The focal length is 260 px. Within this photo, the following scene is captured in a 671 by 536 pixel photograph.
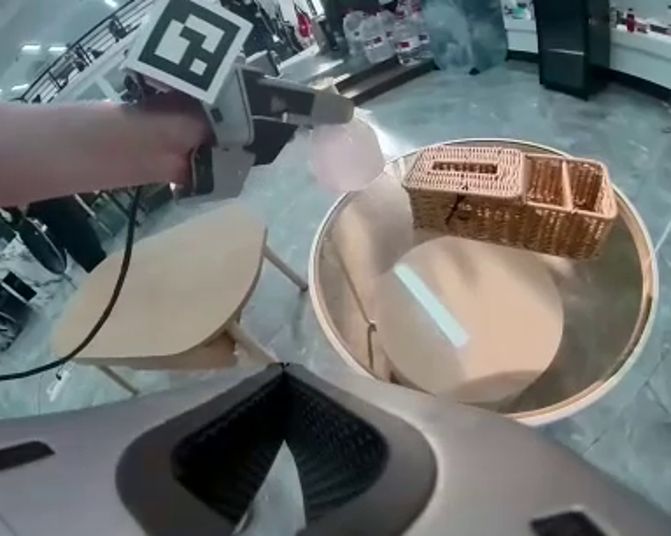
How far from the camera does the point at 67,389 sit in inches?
45.67

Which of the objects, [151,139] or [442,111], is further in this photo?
[442,111]

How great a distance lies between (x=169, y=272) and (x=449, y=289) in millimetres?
794

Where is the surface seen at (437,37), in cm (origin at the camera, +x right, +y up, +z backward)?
(107.9, 214.9, -198.8)

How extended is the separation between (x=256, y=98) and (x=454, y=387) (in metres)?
0.628

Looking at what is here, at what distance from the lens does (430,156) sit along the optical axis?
46.0 cm

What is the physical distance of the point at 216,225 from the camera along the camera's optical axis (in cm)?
75.6

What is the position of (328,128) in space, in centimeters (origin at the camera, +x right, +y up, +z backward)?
(-0.3, 13.4, -23.7)

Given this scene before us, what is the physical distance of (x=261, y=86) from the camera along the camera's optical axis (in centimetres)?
17.1

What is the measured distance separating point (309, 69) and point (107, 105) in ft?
12.088

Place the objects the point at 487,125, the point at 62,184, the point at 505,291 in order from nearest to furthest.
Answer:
1. the point at 62,184
2. the point at 505,291
3. the point at 487,125

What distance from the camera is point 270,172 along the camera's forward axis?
79.82 inches

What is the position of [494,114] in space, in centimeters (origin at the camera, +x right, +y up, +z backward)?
(108.4, 96.0, -149.0)

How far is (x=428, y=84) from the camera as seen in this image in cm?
211.3

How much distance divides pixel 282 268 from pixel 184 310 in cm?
46.7

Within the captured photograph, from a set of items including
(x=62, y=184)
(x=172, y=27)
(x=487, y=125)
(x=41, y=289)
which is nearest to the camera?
(x=172, y=27)

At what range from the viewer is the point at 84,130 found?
12.9 centimetres

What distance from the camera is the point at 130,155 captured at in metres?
0.159

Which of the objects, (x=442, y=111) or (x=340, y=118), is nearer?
(x=340, y=118)

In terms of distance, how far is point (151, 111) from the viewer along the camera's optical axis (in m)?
0.151

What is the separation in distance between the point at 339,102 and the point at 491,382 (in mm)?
605

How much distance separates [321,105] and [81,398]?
1.974 meters
